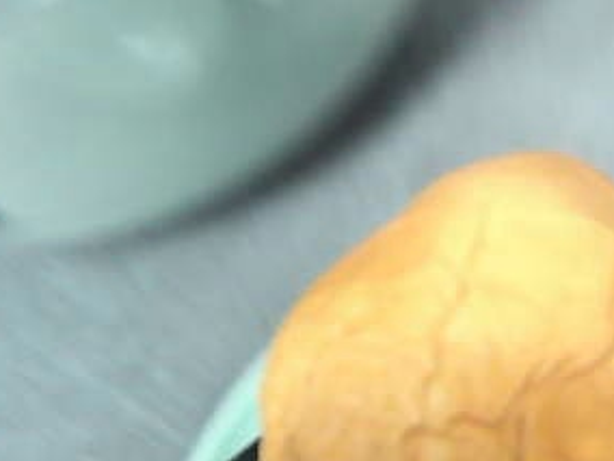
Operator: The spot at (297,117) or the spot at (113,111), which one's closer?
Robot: It looks like the spot at (113,111) is nearer.
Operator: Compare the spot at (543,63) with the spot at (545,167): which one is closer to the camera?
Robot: The spot at (545,167) is nearer.
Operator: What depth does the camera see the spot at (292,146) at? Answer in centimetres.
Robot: Estimated at 30.3 centimetres.
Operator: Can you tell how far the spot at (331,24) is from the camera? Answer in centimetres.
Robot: About 27.0 centimetres.
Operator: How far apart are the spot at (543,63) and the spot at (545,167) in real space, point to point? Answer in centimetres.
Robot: About 22.2 centimetres, straight-line.
